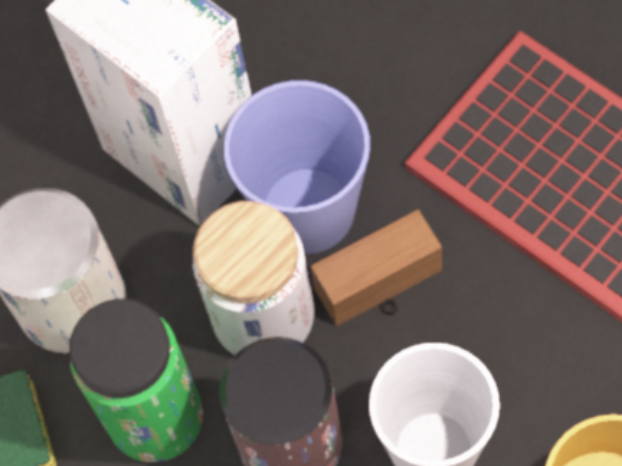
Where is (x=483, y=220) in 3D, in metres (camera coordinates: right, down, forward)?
(0.116, -0.008, 1.143)

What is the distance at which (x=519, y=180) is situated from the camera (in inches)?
44.96

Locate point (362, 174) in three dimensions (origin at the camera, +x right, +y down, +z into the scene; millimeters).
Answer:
(32, -37, 1064)

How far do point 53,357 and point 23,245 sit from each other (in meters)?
0.116

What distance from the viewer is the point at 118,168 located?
118.4 cm

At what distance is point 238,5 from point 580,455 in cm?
41.0

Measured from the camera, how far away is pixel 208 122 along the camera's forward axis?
1065 mm

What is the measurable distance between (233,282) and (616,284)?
0.864 ft

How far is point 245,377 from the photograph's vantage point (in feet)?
3.245

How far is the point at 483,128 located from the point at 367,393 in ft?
0.661

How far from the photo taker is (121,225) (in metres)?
1.167

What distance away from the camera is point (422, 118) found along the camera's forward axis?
1184mm

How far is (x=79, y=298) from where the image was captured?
3.467 feet

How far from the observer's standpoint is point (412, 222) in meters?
1.108
